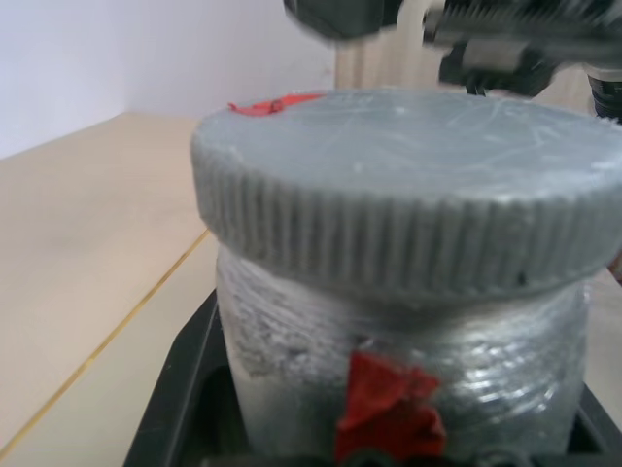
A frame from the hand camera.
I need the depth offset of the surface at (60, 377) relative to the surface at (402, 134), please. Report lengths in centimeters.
16.5 cm
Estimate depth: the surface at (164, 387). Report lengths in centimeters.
6.1 cm
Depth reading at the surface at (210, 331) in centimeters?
7.0 cm
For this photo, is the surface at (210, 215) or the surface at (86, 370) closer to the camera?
the surface at (210, 215)
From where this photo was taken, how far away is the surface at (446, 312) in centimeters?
5.6 cm
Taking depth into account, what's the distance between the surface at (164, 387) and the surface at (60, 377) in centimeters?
22.7 cm
